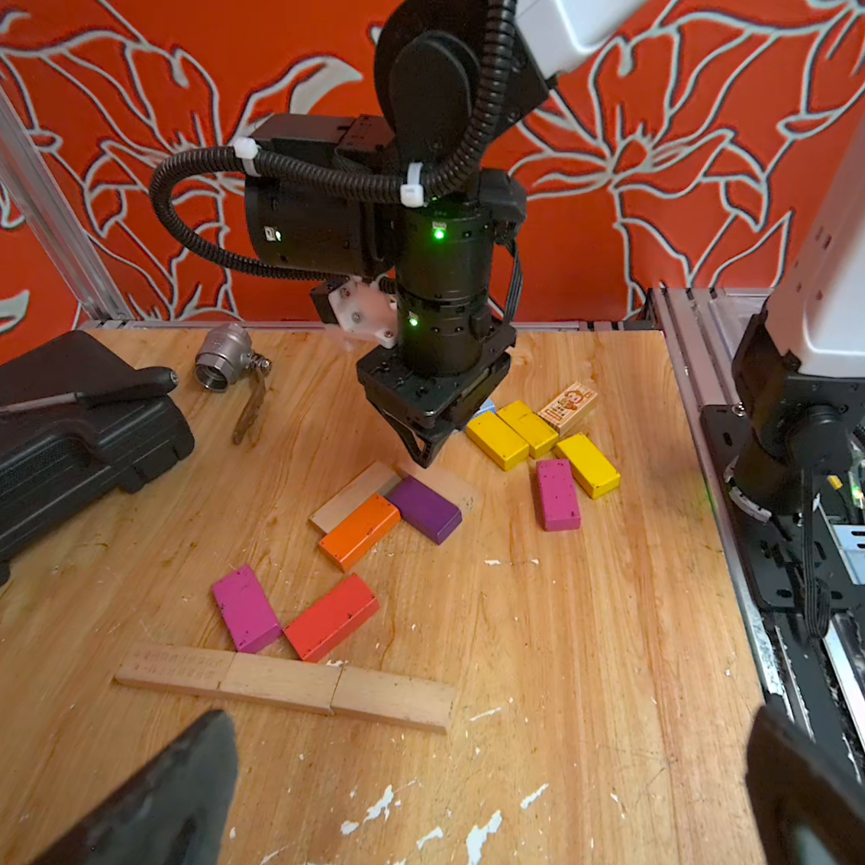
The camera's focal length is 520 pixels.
Prompt: Given the gripper's current pointing direction, how far ahead of the fingertips is the magenta block located at 559,513? (in millimetres) Tell me briefly.
Response: Approximately 285 millimeters.

Prompt: Before grasping the orange block located at 366,526, does the gripper need to go left?
Response: Yes.

Prompt: how far is the orange block located at 366,526 in front of gripper along the direction its pointing
(in millimetres) Tell me briefly.
Response: I'd say 280 millimeters.

Prompt: how far forward must the claw go to be level with the purple block located at 427,510
(in millimetres) Tell me briefly.
Response: 292 millimeters along the approach axis.

